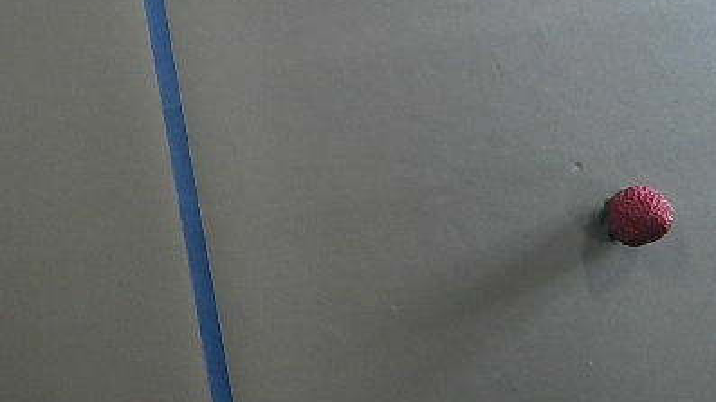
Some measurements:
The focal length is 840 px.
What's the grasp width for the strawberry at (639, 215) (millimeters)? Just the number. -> 32
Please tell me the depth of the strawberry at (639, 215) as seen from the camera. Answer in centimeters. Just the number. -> 41.6
